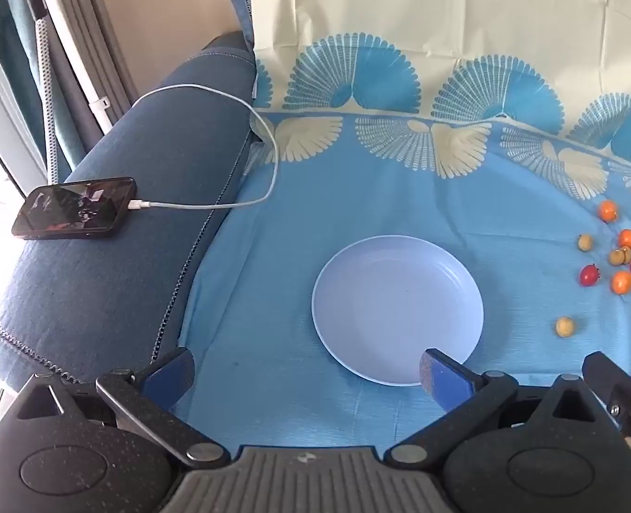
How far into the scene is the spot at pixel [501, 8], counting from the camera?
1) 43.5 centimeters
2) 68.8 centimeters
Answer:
1
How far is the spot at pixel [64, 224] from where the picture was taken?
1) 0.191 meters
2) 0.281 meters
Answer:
2
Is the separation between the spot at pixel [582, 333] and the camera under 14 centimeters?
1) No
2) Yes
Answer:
1
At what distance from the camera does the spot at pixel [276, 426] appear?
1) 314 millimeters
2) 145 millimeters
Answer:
1
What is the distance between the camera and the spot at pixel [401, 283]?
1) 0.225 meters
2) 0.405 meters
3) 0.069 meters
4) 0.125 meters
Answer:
2
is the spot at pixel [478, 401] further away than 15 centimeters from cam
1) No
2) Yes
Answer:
1
